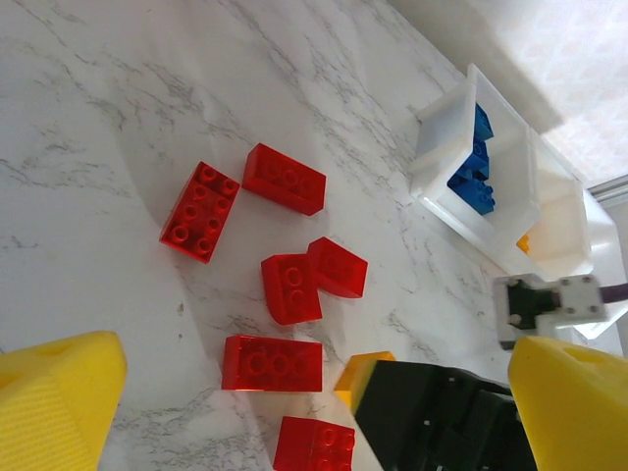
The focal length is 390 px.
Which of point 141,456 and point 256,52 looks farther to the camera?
point 256,52

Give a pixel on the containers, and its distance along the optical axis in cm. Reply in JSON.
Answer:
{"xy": [437, 158], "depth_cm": 39.7}

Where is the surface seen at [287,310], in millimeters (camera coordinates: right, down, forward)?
(-17, 52, 261)

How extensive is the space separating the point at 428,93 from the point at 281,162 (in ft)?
1.03

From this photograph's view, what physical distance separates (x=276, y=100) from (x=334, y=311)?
0.627ft

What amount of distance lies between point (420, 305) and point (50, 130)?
32.6cm

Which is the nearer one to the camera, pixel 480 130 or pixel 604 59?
pixel 480 130

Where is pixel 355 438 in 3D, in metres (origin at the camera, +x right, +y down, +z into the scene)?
(0.032, 0.152, 0.284)

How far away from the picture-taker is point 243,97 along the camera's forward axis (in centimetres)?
32.2

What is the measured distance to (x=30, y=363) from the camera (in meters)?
0.07

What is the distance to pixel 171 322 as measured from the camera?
0.23 meters

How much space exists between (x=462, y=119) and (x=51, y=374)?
40.9 centimetres

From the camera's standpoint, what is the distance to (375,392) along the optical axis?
8.43 inches

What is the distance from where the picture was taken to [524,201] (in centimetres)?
41.8

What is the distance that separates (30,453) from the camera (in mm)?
63

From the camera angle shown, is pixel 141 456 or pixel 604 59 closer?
pixel 141 456

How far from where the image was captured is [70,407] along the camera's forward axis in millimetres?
73

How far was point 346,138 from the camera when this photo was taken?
0.39 metres
